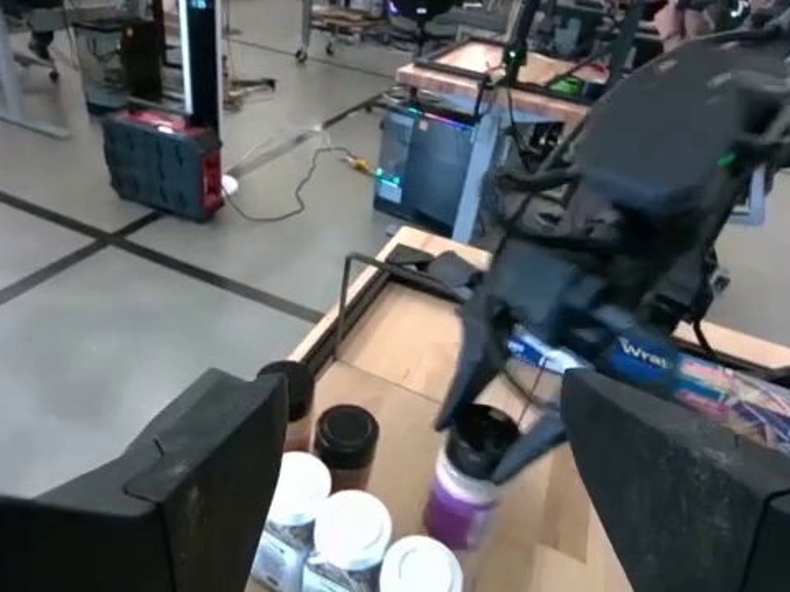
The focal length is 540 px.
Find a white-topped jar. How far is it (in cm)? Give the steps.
Pixel: (420, 566)
Edges: (382, 564), (458, 564)
Apparent size = 458 - 382 = 76 px
Actual size: about 4.3 cm
Distance from the camera = focal length * actual size / apparent size = 540 * 4.3 / 76 = 30.6 cm
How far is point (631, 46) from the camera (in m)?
1.921
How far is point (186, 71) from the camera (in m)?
2.486
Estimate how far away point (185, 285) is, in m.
2.157
